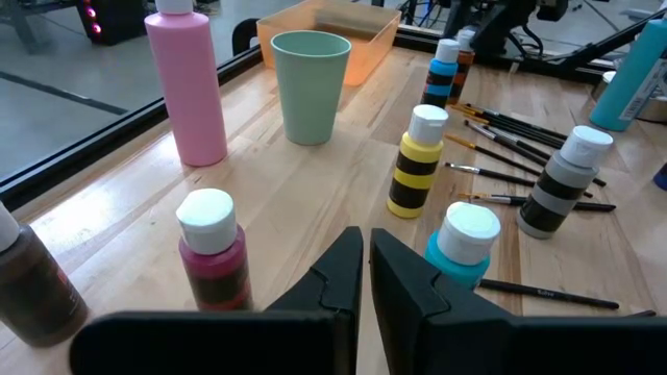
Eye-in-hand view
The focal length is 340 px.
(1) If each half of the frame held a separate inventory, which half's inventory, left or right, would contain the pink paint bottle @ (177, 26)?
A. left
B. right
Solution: A
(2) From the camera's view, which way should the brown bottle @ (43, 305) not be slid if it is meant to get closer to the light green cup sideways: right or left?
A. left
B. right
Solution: A
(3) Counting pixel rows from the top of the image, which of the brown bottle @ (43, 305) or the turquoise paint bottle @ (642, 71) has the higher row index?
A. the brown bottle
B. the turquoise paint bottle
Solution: A
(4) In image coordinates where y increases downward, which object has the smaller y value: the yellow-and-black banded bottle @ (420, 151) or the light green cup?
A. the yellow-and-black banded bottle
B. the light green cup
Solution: B
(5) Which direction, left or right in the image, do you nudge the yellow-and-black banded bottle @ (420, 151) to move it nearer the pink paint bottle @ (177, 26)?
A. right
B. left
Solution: B
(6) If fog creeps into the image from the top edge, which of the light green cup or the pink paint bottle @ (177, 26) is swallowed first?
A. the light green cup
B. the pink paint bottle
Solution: B
